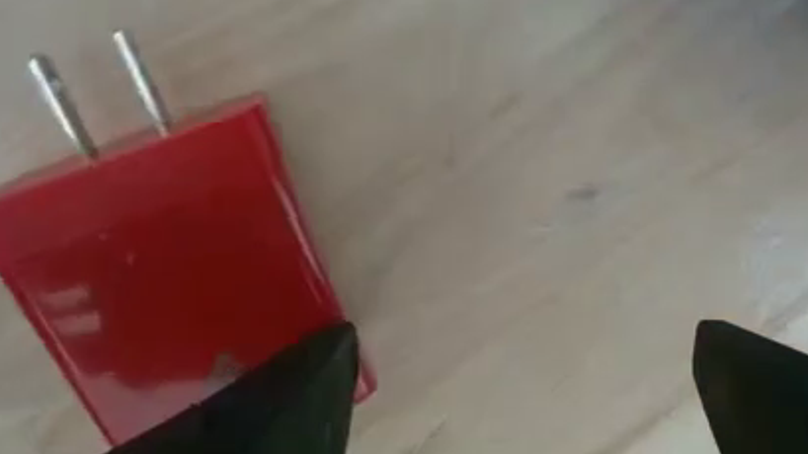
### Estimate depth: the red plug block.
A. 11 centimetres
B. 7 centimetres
A. 11 centimetres

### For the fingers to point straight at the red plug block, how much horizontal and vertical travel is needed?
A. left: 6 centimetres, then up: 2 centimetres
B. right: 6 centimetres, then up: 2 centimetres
A. left: 6 centimetres, then up: 2 centimetres

